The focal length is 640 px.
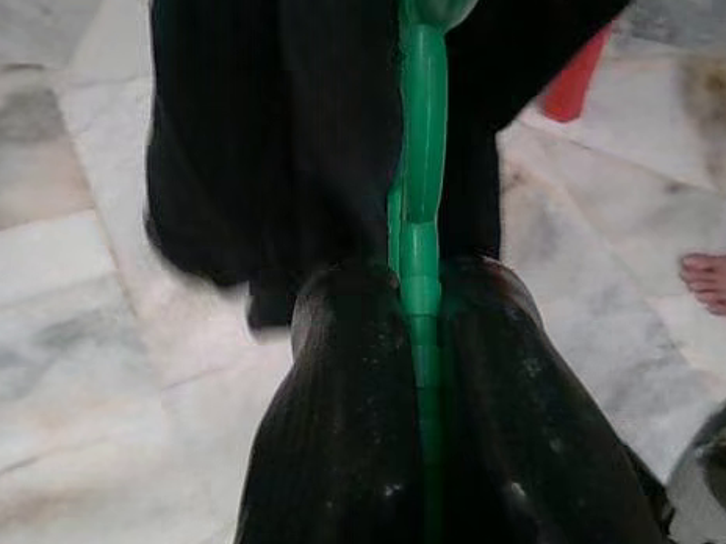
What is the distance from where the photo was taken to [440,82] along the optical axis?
0.09 meters

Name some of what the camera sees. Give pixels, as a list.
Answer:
- green hanger (420,183)

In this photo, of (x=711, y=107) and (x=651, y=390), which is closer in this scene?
(x=651, y=390)

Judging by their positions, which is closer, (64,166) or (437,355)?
(437,355)

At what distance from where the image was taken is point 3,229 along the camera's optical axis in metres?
0.92

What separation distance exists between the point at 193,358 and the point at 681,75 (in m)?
0.91

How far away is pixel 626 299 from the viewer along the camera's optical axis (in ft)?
2.96

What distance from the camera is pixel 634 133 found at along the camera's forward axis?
3.303 ft

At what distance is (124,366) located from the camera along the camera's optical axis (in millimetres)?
852

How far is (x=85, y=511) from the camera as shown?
2.595 ft

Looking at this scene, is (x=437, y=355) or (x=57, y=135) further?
(x=57, y=135)

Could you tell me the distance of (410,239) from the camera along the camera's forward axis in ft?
0.28

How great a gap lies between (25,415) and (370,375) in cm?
89.7

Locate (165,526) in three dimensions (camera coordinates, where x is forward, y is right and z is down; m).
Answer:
(0.787, -0.240, 0.309)

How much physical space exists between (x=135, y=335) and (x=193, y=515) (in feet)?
0.81

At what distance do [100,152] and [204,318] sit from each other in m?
0.32

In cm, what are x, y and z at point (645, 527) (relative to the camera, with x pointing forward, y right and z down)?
(5.9, 2.6, 2.3)

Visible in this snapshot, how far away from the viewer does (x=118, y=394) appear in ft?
2.75
